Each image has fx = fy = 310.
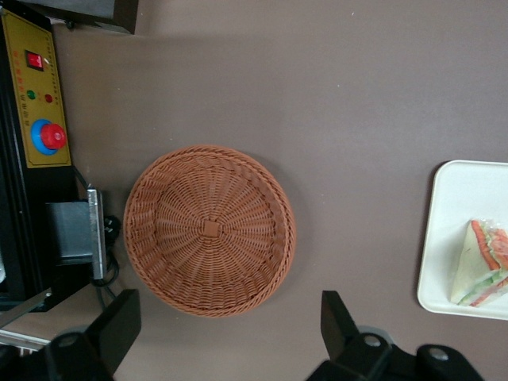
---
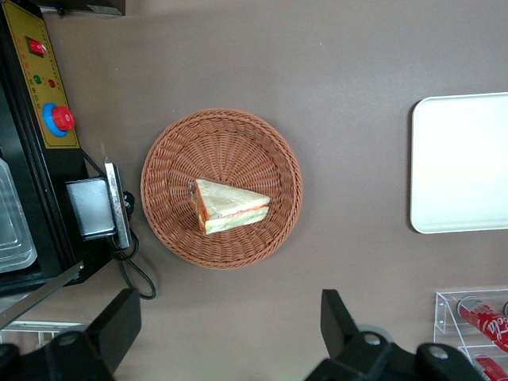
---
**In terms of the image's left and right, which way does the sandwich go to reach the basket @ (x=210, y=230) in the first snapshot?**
left

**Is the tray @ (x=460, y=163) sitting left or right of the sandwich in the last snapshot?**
right

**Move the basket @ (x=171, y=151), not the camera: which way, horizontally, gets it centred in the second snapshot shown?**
right

